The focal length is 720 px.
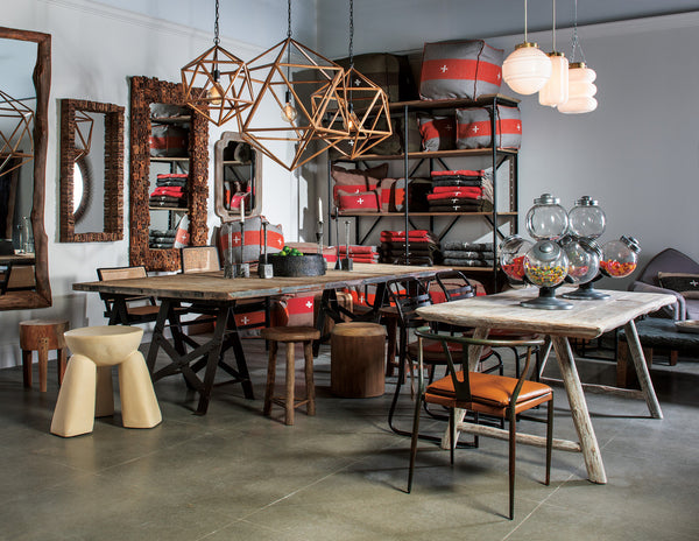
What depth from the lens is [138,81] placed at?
20.3 feet

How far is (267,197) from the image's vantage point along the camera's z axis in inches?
304

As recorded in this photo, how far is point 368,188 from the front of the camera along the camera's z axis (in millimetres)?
7828

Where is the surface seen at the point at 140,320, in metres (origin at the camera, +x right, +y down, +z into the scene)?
(-1.52, 0.36, 5.23)

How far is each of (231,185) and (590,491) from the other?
512cm

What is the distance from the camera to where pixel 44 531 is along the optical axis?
2594 millimetres

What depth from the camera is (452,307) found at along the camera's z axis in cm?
344

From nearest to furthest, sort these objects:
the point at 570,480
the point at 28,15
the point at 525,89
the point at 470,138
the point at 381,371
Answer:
the point at 570,480, the point at 525,89, the point at 381,371, the point at 28,15, the point at 470,138

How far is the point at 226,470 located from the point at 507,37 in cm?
564

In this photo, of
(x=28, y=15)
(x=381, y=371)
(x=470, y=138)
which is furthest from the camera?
(x=470, y=138)

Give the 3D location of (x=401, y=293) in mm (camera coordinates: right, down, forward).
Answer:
(537, 235, 7441)

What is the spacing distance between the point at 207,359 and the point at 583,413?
7.20ft

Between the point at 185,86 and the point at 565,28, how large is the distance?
4.23 metres

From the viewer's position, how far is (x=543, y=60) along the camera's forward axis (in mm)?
3734

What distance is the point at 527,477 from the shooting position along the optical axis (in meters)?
3.13

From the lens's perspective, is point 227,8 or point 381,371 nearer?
point 381,371

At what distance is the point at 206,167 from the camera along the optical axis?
6.86m

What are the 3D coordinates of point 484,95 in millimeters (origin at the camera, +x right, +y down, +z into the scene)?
(1273, -1659, 6793)

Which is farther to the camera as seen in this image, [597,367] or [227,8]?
[227,8]

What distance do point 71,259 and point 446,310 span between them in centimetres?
372

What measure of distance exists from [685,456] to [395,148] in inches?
186

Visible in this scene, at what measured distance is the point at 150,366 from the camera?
447 centimetres

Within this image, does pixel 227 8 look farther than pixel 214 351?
Yes
